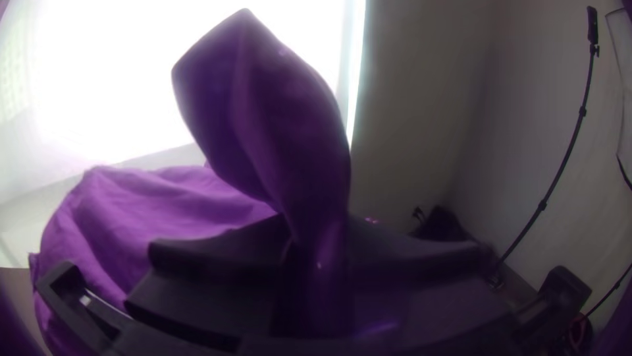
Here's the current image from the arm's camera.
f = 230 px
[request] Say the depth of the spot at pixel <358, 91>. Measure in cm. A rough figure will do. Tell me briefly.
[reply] Somewhere near 54 cm.
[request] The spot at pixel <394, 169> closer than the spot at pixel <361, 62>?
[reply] Nope.
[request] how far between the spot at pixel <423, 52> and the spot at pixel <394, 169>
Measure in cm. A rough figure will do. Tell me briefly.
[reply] 40 cm
